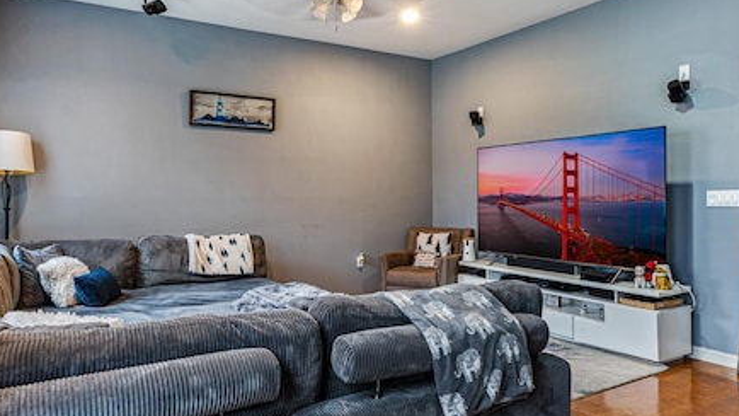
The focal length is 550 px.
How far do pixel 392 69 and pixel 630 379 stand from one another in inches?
148

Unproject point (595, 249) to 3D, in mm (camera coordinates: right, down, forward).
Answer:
(1702, 318, 4214)

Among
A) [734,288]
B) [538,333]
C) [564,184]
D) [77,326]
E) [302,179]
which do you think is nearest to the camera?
[77,326]

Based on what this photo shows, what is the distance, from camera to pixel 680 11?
3.91m

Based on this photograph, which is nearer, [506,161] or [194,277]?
[194,277]

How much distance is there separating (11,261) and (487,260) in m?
3.95

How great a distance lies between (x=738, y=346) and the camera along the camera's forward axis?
3625 mm

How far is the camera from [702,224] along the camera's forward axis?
380 centimetres

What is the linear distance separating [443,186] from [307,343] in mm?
4647

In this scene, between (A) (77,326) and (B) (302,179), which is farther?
(B) (302,179)

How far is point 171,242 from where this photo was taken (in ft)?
13.5

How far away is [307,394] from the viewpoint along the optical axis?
153 cm

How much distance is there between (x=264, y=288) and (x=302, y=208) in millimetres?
2184

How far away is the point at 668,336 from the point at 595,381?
0.73 m

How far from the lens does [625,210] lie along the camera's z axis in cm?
399

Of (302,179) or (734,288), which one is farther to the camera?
(302,179)

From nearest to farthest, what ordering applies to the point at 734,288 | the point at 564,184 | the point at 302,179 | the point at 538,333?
the point at 538,333 → the point at 734,288 → the point at 564,184 → the point at 302,179

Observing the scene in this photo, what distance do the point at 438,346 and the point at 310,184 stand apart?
3.80 meters

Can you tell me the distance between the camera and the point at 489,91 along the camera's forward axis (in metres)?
5.40

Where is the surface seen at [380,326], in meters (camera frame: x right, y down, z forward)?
(0.03, 0.37, 1.69)

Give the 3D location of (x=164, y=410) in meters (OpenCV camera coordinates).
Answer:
(-0.46, 0.45, 1.20)

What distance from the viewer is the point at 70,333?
1.29 m

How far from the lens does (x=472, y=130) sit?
5.64 meters
